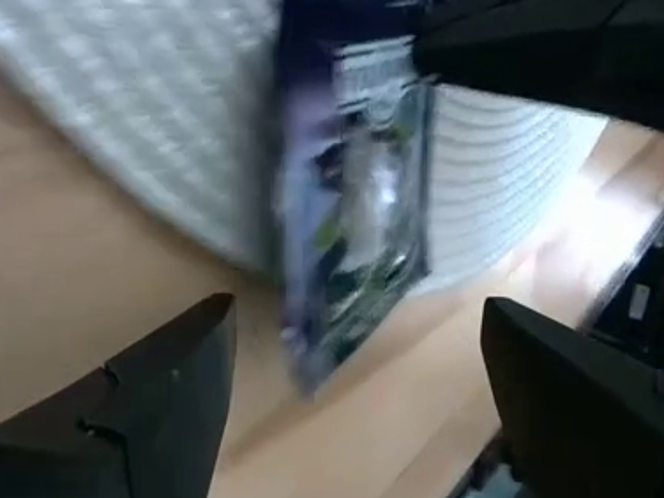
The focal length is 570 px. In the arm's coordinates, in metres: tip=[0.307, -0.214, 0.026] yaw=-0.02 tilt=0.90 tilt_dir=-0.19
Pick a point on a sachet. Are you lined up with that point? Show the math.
Sachet: pixel (350, 205)
Going straight down, the gripper lands at: (305, 294)
Error right in the image ~ 0.016 m
Error up in the image ~ 0.014 m
Image right, in the arm's axes = (cos(yaw), sin(yaw)) = (cos(-0.02), sin(-0.02)) = (1.000, -0.020)
Image up, in the arm's axes = (-sin(yaw), cos(yaw)) = (0.020, 1.000)
Move = error right * image right + error up * image up = 0.016 * (1.000, -0.020) + 0.014 * (0.020, 1.000) = (0.016, 0.014) m
New position = tip + move = (0.307, -0.214) + (0.016, 0.014) = (0.323, -0.200) m
Length of the move = sqrt(0.016**2 + 0.014**2) = 0.021 m
Lined up (within 0.02 m)? 0.021 >= 0.02, so no
